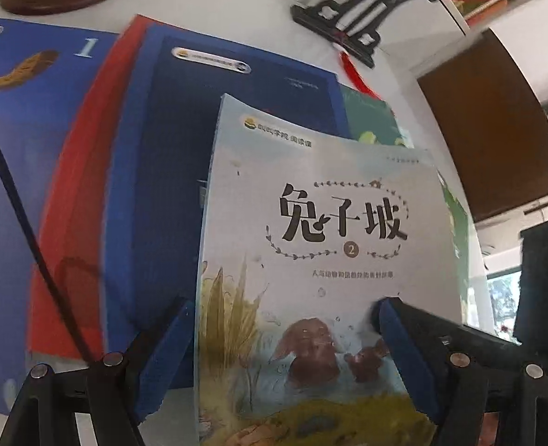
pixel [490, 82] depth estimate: 419 millimeters
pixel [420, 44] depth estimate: 456 millimeters
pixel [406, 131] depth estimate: 355 millimeters
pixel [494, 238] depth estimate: 1341 millimeters
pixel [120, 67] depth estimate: 139 millimeters
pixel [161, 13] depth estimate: 188 millimeters
